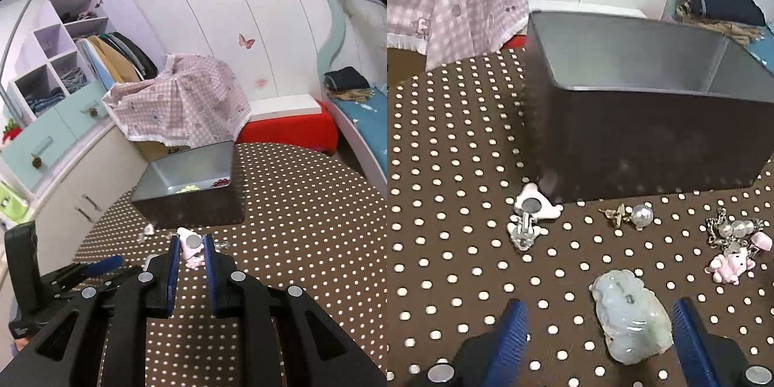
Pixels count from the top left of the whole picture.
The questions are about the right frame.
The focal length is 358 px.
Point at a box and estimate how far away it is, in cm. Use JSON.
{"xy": [647, 119], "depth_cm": 15.5}
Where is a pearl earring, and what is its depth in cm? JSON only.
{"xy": [630, 215], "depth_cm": 18.3}
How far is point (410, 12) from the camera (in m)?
0.534
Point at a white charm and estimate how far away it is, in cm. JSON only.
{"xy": [537, 212], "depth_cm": 17.2}
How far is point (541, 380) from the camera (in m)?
0.127
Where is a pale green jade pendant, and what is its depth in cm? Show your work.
Location: (631, 316)
Edge pixels: (600, 324), (661, 304)
Size in the image = sqrt((661 - 600)^2 + (324 - 304)^2) = 64 px
Real size ≈ 2.6 cm
Depth = focal length * real size / size in the image = 358 * 2.6 / 64 = 14.5 cm
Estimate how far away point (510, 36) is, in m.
1.038
